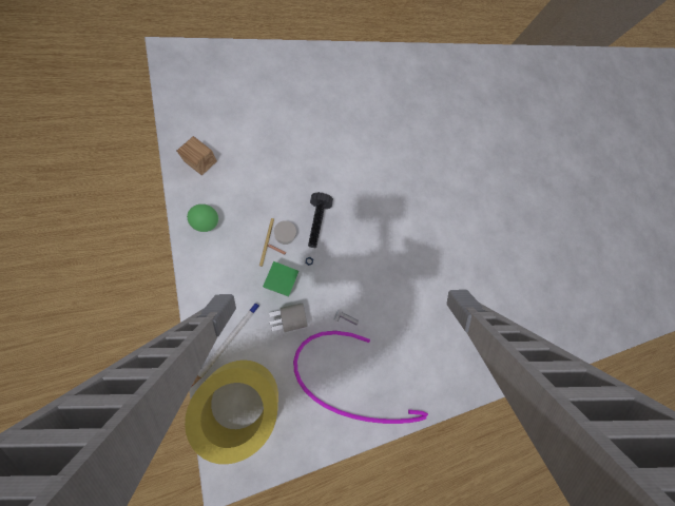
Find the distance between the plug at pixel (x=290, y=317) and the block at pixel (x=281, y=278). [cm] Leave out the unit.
5.9

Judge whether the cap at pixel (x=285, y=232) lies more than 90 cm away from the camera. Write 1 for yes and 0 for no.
0

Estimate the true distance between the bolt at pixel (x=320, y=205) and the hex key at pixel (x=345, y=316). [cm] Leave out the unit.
19.1

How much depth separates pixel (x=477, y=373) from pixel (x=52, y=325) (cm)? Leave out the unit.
43.7

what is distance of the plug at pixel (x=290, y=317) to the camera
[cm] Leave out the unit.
37.3

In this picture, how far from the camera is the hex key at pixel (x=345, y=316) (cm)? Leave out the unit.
41.6

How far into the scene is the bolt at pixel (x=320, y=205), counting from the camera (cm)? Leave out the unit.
42.4

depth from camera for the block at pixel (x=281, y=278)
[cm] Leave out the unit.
37.4

